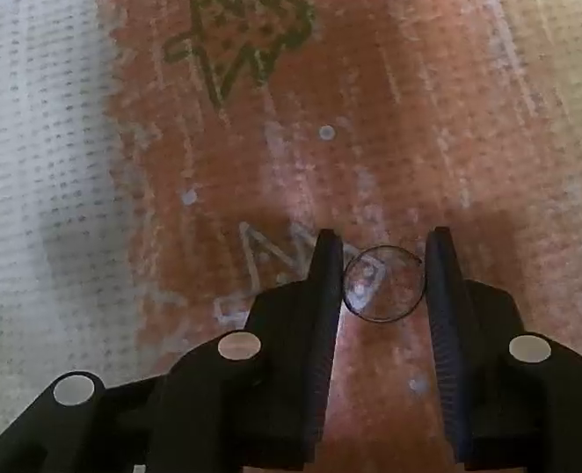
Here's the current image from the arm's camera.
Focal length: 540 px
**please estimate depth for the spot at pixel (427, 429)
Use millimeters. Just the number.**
129

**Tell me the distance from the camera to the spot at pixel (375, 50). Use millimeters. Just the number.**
131

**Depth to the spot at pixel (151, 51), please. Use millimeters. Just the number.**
140

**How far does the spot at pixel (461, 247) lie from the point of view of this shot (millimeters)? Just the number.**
127

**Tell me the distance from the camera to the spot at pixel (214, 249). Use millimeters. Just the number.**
134

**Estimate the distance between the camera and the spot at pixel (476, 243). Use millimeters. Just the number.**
126

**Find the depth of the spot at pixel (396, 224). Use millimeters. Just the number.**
129

